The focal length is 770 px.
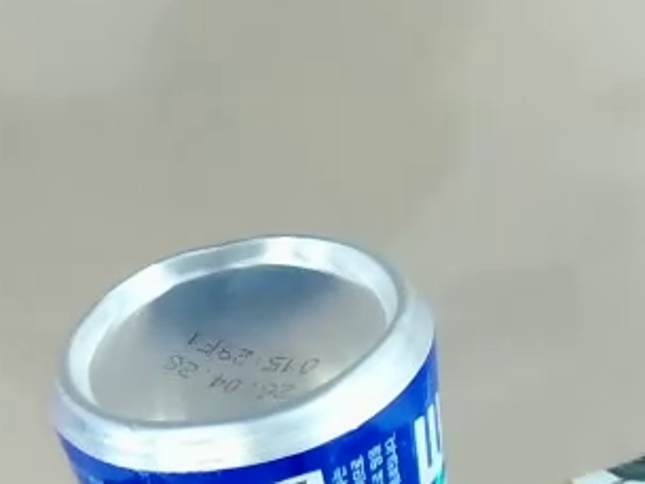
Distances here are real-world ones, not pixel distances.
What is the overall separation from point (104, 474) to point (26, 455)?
0.289 metres

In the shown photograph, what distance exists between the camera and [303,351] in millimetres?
92

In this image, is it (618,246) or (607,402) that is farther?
(607,402)

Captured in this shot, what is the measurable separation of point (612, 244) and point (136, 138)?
22.6cm

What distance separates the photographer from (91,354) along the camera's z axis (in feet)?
0.315

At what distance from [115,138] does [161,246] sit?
5.0cm

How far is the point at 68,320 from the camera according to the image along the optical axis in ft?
1.037

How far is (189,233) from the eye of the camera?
311 mm

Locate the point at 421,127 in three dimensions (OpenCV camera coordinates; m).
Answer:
(0.041, -0.047, 0.314)

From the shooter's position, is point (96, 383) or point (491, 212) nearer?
point (96, 383)

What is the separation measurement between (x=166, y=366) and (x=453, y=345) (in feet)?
0.923

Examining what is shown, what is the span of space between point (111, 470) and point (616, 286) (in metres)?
0.330

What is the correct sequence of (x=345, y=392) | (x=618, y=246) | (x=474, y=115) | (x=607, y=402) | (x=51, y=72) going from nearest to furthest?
(x=345, y=392) < (x=51, y=72) < (x=474, y=115) < (x=618, y=246) < (x=607, y=402)

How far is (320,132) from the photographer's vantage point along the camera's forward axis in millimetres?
306

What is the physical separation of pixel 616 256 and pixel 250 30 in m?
0.206

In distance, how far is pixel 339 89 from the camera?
30.0 centimetres

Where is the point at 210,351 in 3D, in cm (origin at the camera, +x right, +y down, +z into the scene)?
(-1.4, 1.4, 9.4)

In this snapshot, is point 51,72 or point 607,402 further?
point 607,402

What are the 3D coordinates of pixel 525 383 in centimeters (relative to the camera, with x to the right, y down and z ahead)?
(10.4, 7.1, 37.9)

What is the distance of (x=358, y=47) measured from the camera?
0.295m

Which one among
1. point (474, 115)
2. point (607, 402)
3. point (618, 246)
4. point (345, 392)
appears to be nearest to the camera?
point (345, 392)

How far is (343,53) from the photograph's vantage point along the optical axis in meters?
0.294

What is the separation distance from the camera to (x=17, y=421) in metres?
0.331
